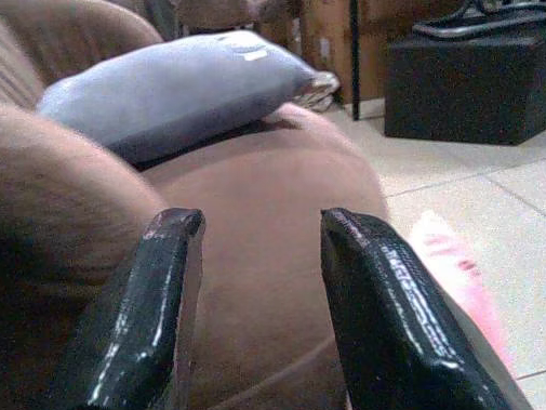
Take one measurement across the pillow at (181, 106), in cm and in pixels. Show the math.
Physical span ~ 16.0 cm
Endpoints: (160, 44), (194, 144)
Span in the image = sqrt((194 - 160)**2 + (144 - 44)**2) = 106 px
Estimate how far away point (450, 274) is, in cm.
45.3
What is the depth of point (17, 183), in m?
0.231
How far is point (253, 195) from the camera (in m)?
0.537
